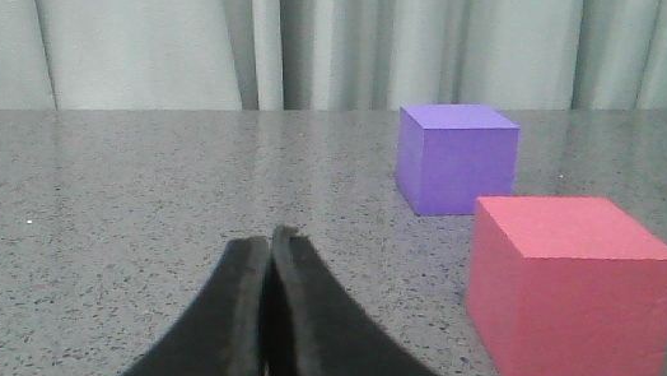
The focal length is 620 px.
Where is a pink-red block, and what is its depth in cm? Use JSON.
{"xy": [569, 292], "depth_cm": 24.0}
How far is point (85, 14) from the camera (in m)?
0.65
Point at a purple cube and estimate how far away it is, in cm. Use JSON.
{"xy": [457, 154], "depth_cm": 39.9}
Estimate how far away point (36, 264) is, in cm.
35.0
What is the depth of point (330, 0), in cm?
65.3
